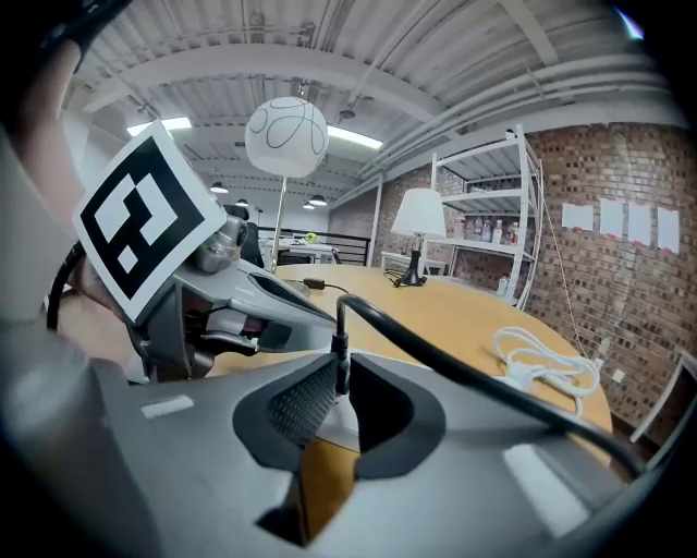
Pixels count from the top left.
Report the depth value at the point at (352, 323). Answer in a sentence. The depth is 0.9 feet.
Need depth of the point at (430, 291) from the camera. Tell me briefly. 1.7 feet from the camera.
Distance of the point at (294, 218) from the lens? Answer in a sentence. It's 14.2 feet away.
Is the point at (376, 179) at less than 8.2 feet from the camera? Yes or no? no
